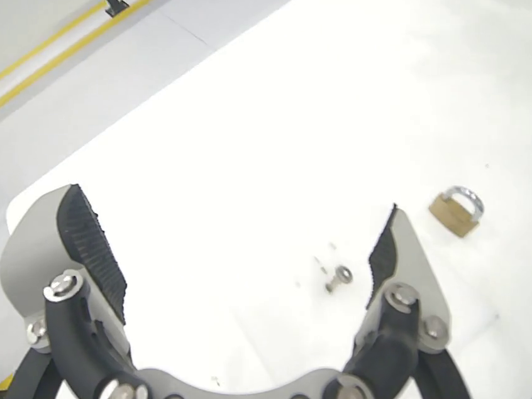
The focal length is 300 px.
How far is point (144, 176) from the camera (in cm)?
43.7
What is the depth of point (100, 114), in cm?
145.9
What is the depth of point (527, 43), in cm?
39.0
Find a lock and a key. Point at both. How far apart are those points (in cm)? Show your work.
Lock: at (455, 212), depth ≈ 28.7 cm
Key: at (337, 279), depth ≈ 31.5 cm
Offset across the image ≈ 13.0 cm
Depth offset = 31.5 - 28.7 = 2.8 cm
Total distance = √(offset across the image² + depth offset²) = √(13.0² + 2.8²) = 13.3 cm
